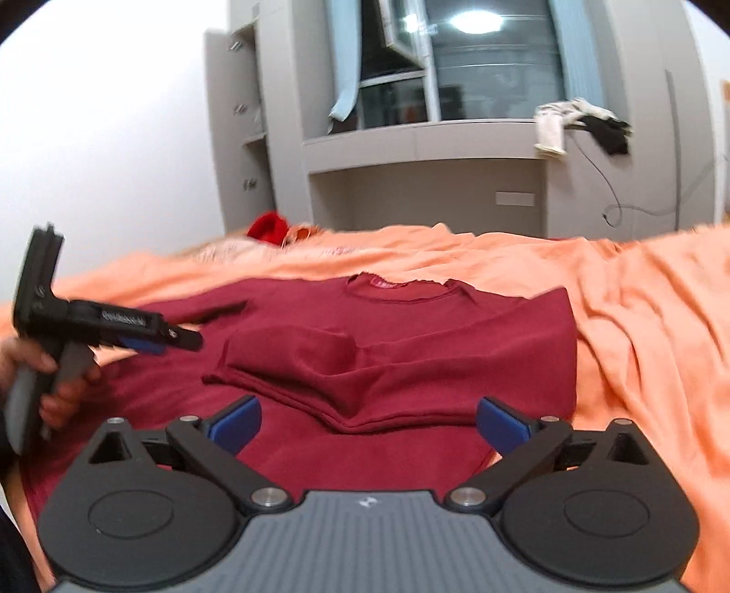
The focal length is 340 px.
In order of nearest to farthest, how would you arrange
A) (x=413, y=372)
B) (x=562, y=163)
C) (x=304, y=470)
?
(x=304, y=470)
(x=413, y=372)
(x=562, y=163)

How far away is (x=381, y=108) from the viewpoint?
211.5cm

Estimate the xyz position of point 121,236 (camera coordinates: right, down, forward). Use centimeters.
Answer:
(-127.5, -42.2, 137.0)

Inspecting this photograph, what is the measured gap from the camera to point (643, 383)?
0.190 meters

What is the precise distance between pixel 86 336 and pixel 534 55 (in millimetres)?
2683

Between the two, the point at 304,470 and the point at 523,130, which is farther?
the point at 523,130

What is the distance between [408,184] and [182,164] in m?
1.411

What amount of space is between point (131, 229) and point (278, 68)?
1.258 meters

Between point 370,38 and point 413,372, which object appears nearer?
point 413,372

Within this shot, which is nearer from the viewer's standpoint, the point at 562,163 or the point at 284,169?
the point at 562,163

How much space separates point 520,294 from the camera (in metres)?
0.394

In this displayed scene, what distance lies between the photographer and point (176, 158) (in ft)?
5.093

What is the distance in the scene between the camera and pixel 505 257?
0.493 metres

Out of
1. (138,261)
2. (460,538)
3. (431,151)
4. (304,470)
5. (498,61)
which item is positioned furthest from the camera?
(498,61)

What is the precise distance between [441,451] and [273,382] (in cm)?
15.1

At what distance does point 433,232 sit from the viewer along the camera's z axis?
1119 millimetres

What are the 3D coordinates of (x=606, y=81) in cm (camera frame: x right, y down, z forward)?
(129.8, -129.2, 116.4)

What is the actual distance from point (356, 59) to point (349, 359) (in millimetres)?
2203

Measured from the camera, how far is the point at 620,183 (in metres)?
1.139

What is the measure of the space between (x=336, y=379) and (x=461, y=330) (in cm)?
12.6

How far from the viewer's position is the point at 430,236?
3.623 feet

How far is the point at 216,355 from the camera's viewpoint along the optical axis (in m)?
0.343

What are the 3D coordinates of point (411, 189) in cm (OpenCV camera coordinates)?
(27.3, -83.5, 208.9)
